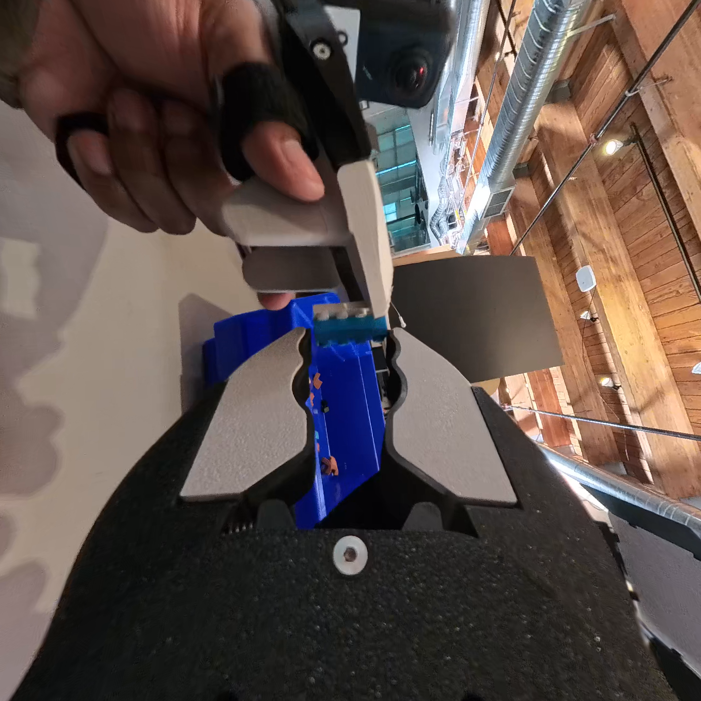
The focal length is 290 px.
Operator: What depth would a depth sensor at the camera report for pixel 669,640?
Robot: It's 49.7 cm away.
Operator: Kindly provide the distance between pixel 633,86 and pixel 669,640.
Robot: ~302.7 cm
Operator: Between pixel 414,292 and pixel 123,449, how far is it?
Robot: Looks like 57.9 cm.
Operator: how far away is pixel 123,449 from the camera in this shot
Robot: Somewhere near 18.7 cm.
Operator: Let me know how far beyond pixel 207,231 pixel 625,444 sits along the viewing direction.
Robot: 329.7 cm more distance.
